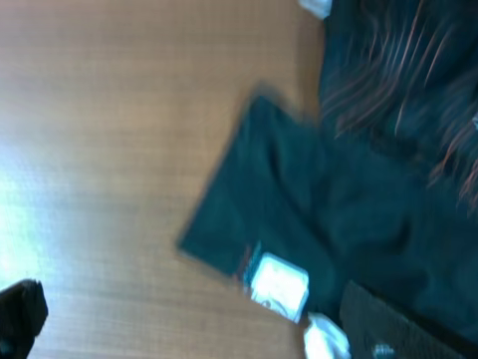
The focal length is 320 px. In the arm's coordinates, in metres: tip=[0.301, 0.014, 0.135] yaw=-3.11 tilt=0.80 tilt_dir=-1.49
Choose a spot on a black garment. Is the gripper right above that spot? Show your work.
Black garment: pixel (312, 197)
Where the gripper would land: (203, 301)
Offset right in the picture ≈ 0.086 m
Offset up in the picture ≈ 0.077 m
Picture right, in the arm's axes = (cos(yaw), sin(yaw)) = (cos(-3.11), sin(-3.11)) = (-1.000, -0.032)
Picture up, in the arm's axes = (-sin(yaw), cos(yaw)) = (0.032, -1.000)
Move = offset right × picture right + offset up × picture up = 0.086 × (-1.000, -0.032) + 0.077 × (0.032, -1.000) = (-0.084, -0.080) m
Target = tip + move = (0.301, 0.014) + (-0.084, -0.080) = (0.217, -0.066) m
Distance to move = √((-0.084)² + (-0.080)²) = 0.116 m
Lined up (within 0.02 m)? 0.116 ≥ 0.02, so no
